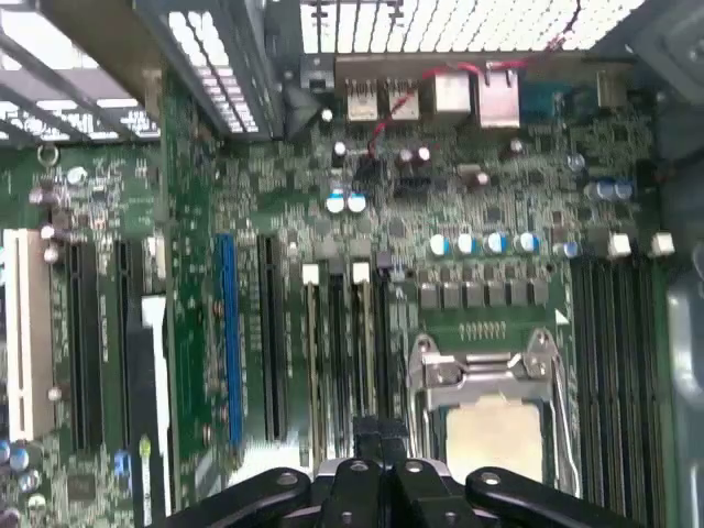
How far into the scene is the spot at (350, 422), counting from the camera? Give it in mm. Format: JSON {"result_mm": 193}
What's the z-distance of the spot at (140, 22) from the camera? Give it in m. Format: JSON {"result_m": 0.103}
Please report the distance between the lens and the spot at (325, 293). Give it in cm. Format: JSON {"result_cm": 19.4}
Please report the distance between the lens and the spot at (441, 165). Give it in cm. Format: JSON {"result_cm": 20.2}
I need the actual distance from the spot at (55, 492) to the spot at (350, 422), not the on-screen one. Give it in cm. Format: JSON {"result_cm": 13.2}
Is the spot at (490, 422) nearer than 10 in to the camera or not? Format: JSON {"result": true}
